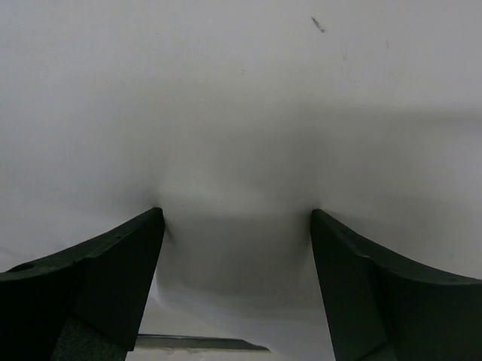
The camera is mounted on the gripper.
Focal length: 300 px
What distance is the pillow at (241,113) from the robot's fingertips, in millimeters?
roughly 53mm
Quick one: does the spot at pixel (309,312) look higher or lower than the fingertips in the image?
lower
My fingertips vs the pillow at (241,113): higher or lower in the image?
lower
